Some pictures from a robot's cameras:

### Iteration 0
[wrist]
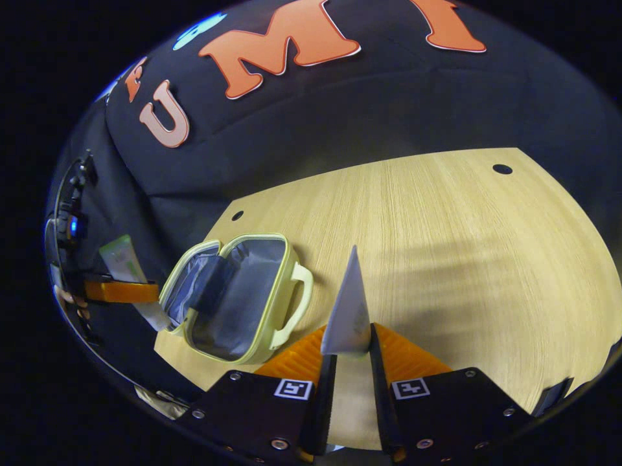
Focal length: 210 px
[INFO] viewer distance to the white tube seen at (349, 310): 10.5 centimeters
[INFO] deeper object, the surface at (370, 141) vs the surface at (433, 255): the surface at (370, 141)

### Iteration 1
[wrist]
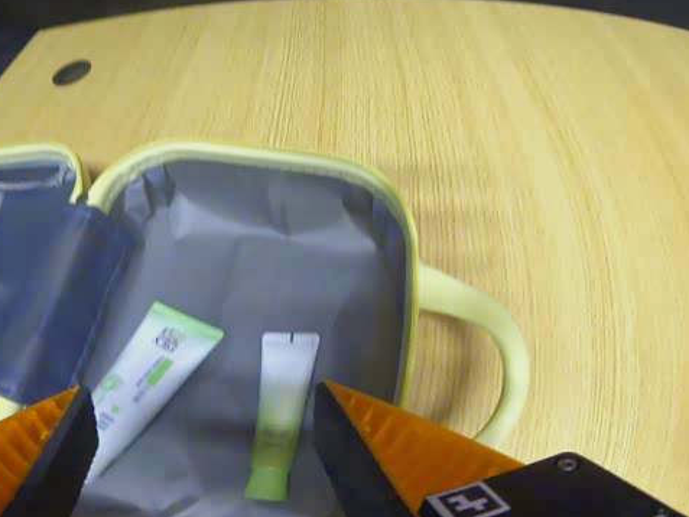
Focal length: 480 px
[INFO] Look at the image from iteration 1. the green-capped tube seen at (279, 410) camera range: 26.7 centimeters

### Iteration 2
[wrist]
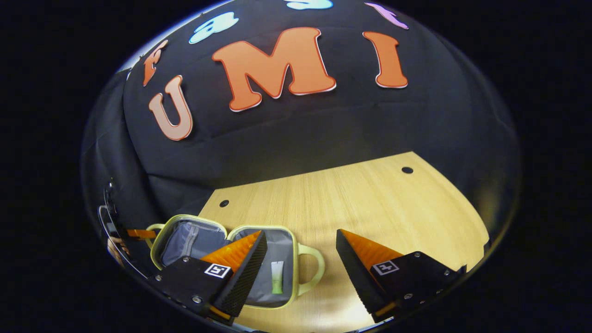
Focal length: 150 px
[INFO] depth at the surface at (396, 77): 35.4 centimeters
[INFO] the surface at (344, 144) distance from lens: 56.7 centimeters
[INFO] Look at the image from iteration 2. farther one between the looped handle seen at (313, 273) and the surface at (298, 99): the surface at (298, 99)
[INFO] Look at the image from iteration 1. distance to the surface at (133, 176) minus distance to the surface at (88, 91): -13.7 centimeters
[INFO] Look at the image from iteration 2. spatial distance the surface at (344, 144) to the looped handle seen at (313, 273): 51.6 centimeters
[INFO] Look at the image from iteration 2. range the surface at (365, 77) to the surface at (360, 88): 5.0 centimeters
